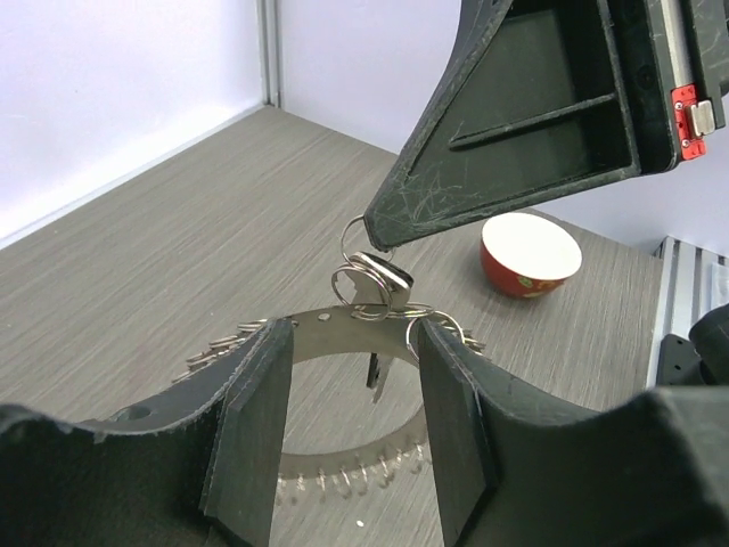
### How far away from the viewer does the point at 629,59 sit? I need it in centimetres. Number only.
12.3

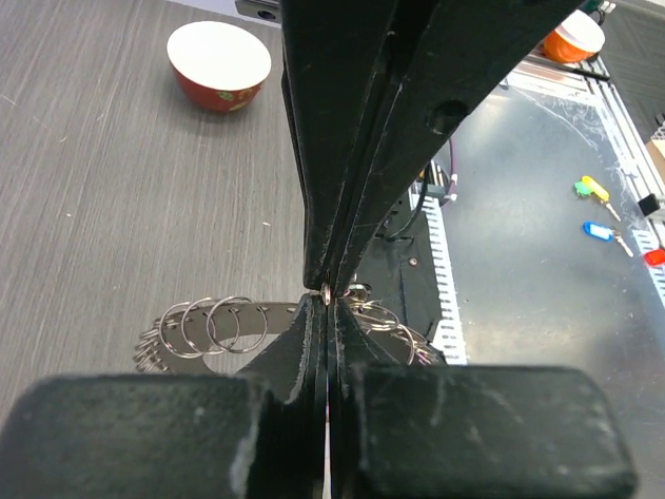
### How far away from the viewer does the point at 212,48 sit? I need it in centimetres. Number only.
50.7

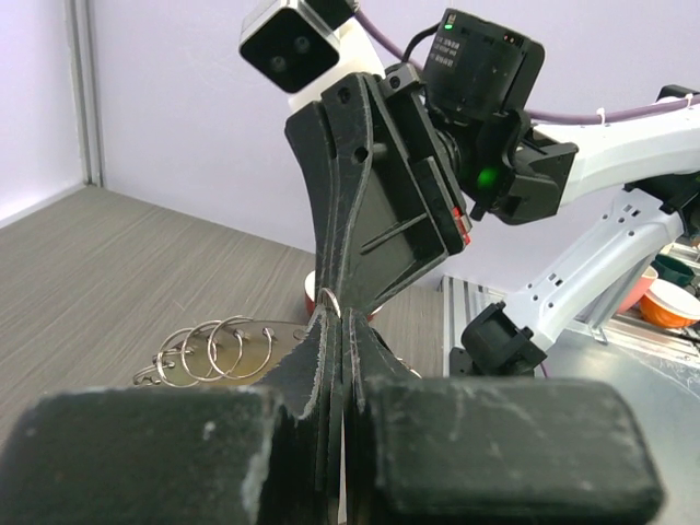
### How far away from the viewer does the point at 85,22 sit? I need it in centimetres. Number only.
69.9

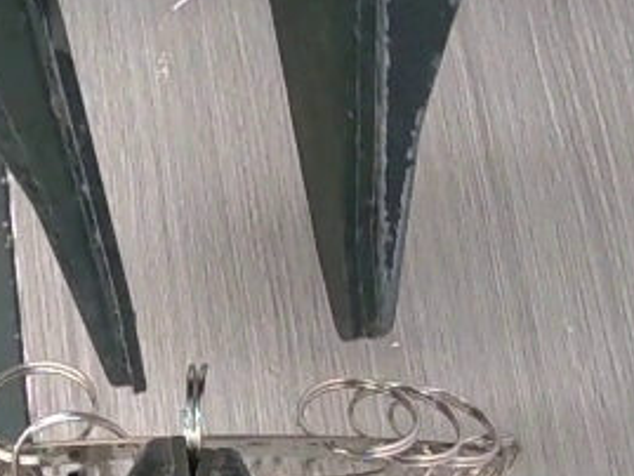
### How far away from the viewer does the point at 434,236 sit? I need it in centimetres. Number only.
43.4

